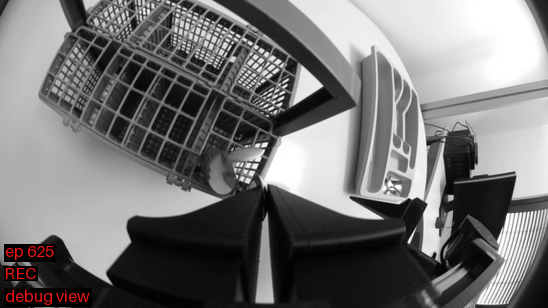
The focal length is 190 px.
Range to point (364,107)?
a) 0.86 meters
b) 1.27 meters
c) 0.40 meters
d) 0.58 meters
c)
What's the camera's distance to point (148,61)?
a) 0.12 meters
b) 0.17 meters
a)
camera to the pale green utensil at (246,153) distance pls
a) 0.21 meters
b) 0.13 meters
b)
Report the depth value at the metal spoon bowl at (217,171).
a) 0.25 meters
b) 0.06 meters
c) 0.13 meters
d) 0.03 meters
c)
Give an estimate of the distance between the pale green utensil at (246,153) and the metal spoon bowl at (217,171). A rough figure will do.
0.02 meters
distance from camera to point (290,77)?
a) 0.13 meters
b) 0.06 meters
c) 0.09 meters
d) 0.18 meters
d)
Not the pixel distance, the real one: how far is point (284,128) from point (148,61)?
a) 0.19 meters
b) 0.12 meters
b)
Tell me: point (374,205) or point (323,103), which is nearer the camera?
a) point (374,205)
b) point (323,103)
b)
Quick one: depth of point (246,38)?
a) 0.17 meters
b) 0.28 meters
a)
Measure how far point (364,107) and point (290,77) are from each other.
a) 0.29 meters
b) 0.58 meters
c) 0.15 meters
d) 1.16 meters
a)
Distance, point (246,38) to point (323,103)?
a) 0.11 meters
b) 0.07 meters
a)
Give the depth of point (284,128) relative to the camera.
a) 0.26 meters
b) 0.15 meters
b)
